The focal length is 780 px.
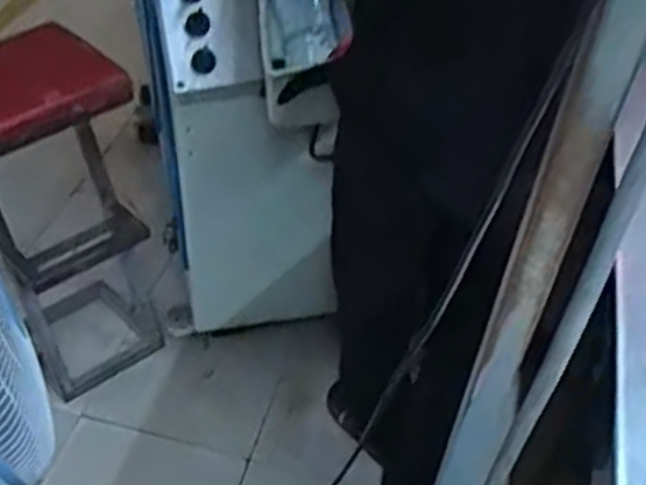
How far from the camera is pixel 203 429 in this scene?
68.82 inches

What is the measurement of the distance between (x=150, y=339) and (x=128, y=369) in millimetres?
91

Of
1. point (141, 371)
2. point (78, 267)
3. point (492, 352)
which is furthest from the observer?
point (141, 371)

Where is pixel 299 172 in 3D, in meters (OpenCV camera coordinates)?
(-0.053, -0.130, 1.547)

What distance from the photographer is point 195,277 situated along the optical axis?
5.719 ft

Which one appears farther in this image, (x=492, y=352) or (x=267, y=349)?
(x=267, y=349)

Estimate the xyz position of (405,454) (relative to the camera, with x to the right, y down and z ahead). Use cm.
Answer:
(14.5, 38.1, 139.6)

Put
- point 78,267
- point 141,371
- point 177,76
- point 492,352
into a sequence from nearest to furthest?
1. point 492,352
2. point 177,76
3. point 78,267
4. point 141,371

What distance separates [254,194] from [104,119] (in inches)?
43.40

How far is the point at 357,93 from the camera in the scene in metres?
1.148

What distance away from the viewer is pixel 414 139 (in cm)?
122.8

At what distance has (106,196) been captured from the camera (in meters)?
1.739

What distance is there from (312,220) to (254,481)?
557mm

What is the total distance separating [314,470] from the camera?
1.590 m

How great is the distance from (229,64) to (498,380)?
0.898 meters

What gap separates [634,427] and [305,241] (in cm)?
98.8

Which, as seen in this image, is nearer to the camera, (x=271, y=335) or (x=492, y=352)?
(x=492, y=352)

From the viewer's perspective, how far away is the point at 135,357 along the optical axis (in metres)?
1.844

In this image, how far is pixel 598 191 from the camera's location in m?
0.561

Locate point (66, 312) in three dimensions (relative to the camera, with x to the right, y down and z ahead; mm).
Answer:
(-664, 177, 1936)

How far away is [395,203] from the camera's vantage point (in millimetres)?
1306

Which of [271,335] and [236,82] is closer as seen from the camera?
[236,82]

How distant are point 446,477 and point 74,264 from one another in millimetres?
1053
